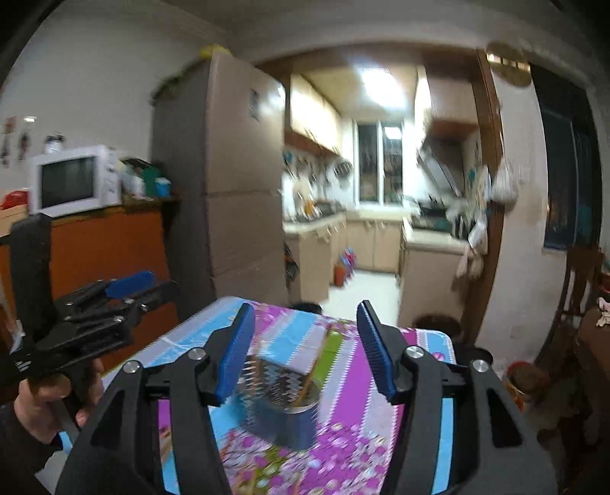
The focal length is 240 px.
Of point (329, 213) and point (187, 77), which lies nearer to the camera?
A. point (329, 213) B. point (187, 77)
B
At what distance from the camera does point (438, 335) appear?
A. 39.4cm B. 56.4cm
B
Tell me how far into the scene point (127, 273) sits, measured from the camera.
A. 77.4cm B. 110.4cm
A
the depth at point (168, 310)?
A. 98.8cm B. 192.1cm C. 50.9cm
A
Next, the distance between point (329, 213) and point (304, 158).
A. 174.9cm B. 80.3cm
B
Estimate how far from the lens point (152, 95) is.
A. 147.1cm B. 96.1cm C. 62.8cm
B
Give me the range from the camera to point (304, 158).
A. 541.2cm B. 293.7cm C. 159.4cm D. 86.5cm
B
